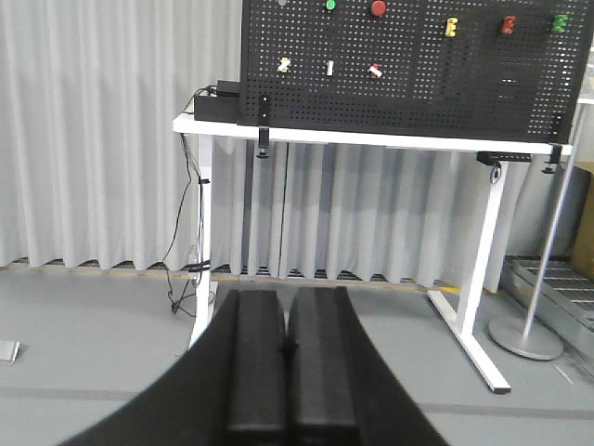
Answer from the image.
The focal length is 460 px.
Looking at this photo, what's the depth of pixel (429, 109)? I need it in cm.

132.2

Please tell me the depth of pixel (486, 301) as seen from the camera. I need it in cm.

219.6

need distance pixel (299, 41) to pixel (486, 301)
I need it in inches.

63.3

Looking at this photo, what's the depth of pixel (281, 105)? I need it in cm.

129.2

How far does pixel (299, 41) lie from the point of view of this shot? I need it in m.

1.239

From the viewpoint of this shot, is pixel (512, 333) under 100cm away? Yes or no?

No

